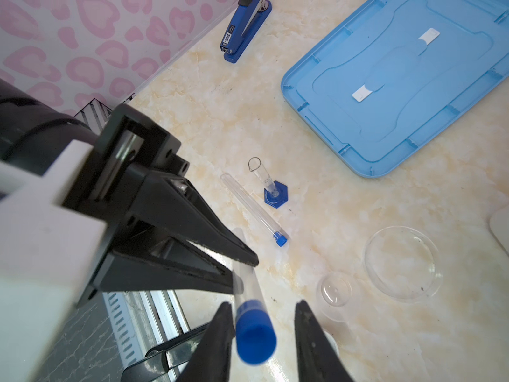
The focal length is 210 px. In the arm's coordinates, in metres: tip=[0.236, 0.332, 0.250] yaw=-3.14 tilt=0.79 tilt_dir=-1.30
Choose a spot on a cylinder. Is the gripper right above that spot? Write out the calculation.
Cylinder: at (272, 188)
Spot straight below the gripper: (259, 313)
Gap right in the picture ≈ -0.040 m (measured in the arm's xy plane; from this camera angle, the point appears right of the landing spot)
Gap up in the picture ≈ 0.124 m
Picture right, in the arm's axes = (cos(yaw), sin(yaw)) = (cos(-3.14), sin(-3.14)) = (-1.000, -0.002)
Picture up, in the arm's axes = (-sin(yaw), cos(yaw)) = (0.002, -1.000)
Move = gap right × picture right + gap up × picture up = -0.040 × (-1.000, -0.002) + 0.124 × (0.002, -1.000) = (0.040, -0.124) m
New position = tip + move = (0.236, 0.332) + (0.040, -0.124) = (0.276, 0.208) m
Length of the move = √(0.040² + (-0.124)²) = 0.130 m
Lined up (within 0.02 m)? 0.130 ≥ 0.02, so no
